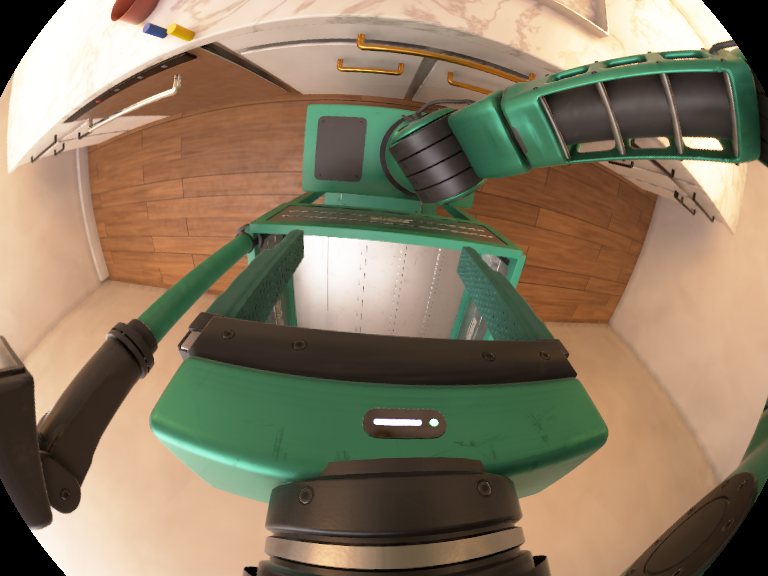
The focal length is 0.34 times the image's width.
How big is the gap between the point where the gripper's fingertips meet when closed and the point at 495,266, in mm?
350

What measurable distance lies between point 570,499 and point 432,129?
1299 mm

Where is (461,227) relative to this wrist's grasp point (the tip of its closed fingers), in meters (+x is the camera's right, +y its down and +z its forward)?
(0.148, -0.085, 0.261)

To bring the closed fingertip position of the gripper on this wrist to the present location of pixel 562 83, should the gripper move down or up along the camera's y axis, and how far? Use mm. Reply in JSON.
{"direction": "up", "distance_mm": 145}

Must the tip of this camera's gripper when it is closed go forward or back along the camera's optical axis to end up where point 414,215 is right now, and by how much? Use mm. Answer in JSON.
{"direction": "forward", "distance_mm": 300}

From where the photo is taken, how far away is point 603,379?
3.909 ft

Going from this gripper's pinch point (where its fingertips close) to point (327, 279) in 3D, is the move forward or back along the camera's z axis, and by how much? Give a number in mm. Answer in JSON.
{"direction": "forward", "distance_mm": 374}

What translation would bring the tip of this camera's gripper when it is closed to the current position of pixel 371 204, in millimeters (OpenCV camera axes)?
(-54, -339, 896)

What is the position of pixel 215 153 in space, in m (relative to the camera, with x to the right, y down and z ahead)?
(-0.958, -0.764, 1.111)

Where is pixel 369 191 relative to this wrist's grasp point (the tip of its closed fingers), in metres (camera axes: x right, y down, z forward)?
(-0.031, -0.185, 0.342)

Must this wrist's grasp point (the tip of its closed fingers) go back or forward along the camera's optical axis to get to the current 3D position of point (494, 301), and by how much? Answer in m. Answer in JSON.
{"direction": "back", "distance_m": 0.063}

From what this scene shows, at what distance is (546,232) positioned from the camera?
1.387m

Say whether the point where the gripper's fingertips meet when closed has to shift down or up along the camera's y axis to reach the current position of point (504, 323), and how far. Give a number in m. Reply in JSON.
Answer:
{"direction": "down", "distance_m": 0.049}

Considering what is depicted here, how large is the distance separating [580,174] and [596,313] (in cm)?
126.1

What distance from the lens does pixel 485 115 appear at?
21.3 cm

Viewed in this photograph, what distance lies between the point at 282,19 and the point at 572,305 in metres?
2.286

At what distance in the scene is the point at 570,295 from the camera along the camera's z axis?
1.628 meters

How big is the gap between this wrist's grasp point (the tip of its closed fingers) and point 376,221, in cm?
23.2

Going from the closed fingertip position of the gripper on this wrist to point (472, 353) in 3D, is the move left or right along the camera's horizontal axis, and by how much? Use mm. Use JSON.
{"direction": "right", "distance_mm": 29}

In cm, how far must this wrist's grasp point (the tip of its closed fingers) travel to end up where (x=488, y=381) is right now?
15.4
